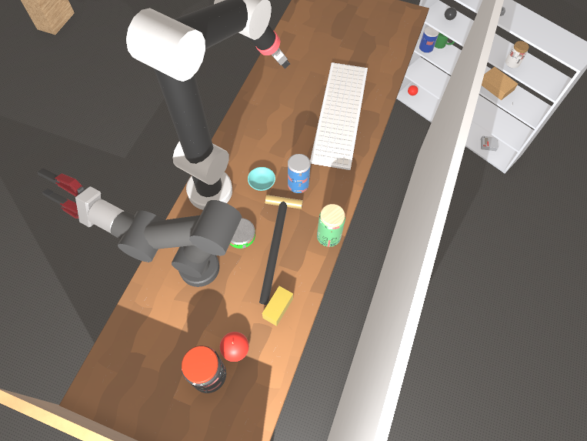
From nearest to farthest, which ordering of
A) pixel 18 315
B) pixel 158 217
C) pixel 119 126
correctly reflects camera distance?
1. pixel 158 217
2. pixel 18 315
3. pixel 119 126

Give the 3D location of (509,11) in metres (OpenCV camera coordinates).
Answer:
(0.938, -0.908, 2.071)

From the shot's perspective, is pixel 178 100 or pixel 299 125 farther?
pixel 299 125

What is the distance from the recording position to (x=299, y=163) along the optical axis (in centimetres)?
137.0

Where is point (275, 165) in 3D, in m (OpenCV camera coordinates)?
(-0.058, -0.173, 1.512)

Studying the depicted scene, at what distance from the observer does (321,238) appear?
4.434 feet

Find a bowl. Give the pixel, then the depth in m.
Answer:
(261, 178), 1.484 m

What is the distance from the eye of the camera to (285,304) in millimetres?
1257

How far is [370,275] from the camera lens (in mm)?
2300

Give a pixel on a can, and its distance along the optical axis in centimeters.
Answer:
(243, 235), 136.0 centimeters

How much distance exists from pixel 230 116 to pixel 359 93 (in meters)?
0.447

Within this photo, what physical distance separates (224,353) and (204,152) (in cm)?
51.1

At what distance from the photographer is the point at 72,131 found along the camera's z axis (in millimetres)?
2673

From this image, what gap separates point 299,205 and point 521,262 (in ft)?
4.783

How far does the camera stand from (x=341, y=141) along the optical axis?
1.538 m

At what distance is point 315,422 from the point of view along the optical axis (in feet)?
6.543

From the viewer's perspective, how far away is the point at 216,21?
1051mm

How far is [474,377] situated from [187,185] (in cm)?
151.1

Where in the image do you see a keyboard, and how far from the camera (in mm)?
[339,117], 1587 mm

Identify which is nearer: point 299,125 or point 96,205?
point 96,205

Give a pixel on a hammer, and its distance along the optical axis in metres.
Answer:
[275,241], 1.363 metres
